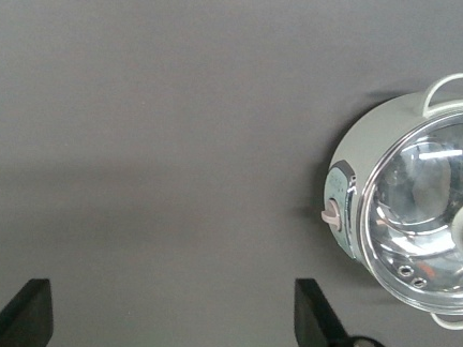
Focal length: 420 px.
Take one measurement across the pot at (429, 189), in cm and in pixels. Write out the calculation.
Physical size: about 25.1 cm
Edge pixels: (427, 90), (427, 311)
Size in pixels = 311 - 90 = 221 px
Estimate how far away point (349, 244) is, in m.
0.497
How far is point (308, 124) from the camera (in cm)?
56.0
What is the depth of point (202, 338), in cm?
64.8
